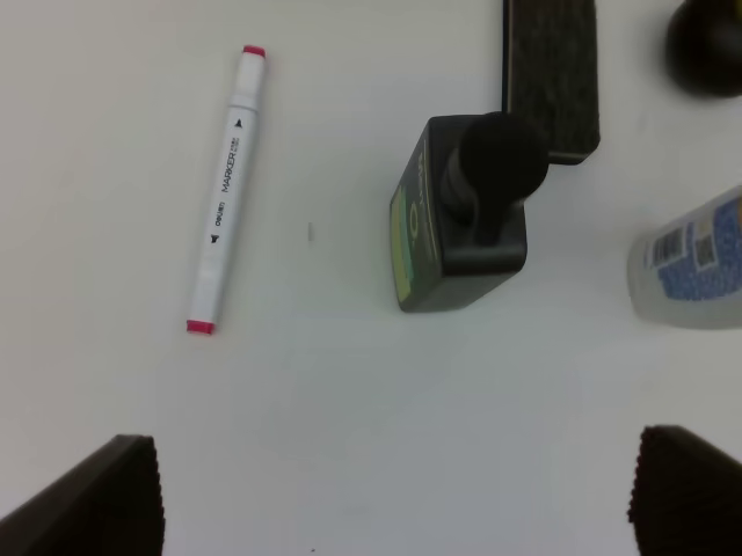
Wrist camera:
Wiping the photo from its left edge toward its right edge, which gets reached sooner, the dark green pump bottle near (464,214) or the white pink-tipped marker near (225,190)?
the white pink-tipped marker
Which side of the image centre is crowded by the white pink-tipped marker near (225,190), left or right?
left
